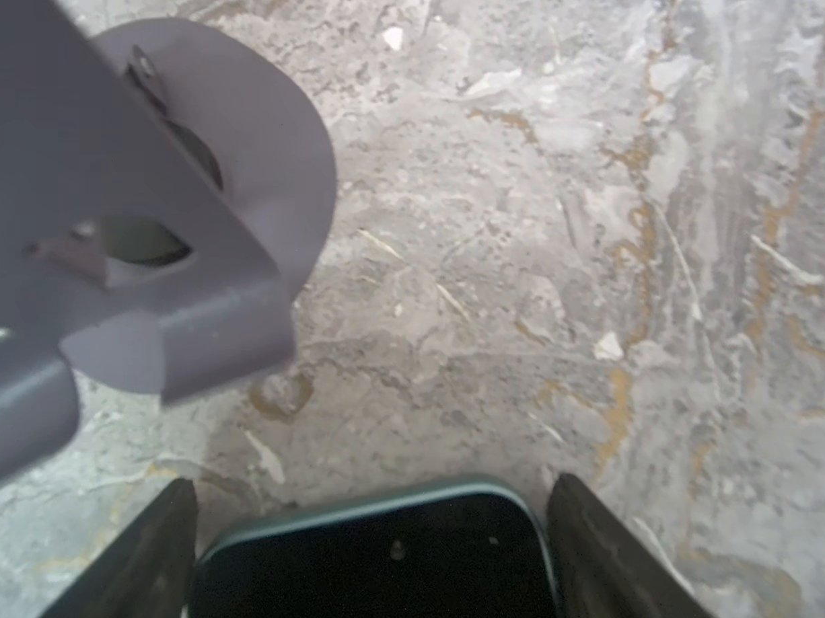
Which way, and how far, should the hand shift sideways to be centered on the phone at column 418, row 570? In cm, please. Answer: right: 1.1 centimeters
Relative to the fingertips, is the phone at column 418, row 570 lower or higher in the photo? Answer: lower
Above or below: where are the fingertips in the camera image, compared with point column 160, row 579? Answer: above
